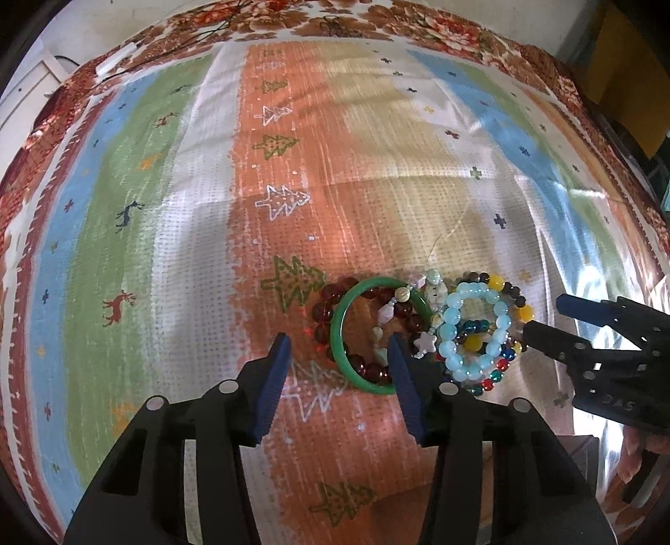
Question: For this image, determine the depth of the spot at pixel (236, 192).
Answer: 19.1cm.

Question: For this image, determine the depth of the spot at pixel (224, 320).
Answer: 15.0cm.

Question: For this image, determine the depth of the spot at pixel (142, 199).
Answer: 17.6cm.

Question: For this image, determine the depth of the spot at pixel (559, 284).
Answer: 18.5cm.

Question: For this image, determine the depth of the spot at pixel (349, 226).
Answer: 18.9cm.

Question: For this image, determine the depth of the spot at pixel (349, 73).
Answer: 28.3cm.

